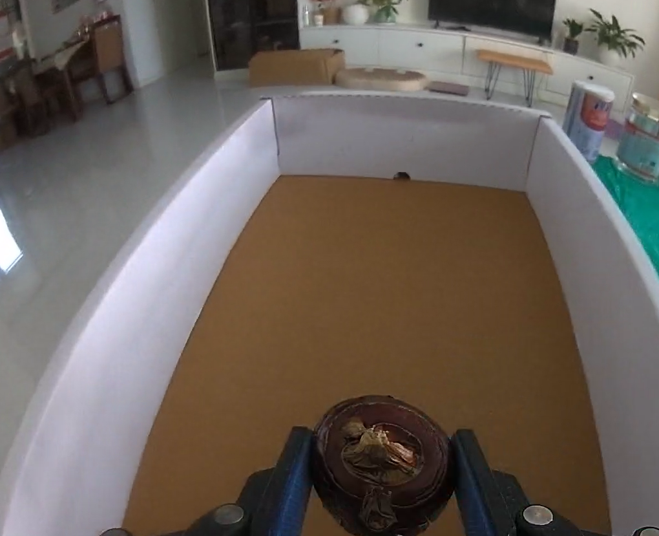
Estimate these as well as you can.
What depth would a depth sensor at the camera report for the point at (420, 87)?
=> Seen from the camera, the point at (420, 87) lies at a depth of 239.8 centimetres.
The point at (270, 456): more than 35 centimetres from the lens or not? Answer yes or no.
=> No
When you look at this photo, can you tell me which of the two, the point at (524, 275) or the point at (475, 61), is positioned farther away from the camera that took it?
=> Between the point at (475, 61) and the point at (524, 275), the one that lies farther from the camera is the point at (475, 61).
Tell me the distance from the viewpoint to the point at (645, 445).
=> The camera sees the point at (645, 445) at a depth of 13.7 centimetres.
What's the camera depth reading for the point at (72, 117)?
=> Looking through the camera, the point at (72, 117) is about 314.2 centimetres away.
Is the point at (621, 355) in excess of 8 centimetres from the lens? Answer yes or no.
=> Yes
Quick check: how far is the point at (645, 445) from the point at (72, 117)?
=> The point at (72, 117) lies at a distance from the point at (645, 445) of about 436.4 centimetres.
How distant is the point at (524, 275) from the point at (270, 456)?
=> The distance of the point at (270, 456) from the point at (524, 275) is about 24.1 centimetres.
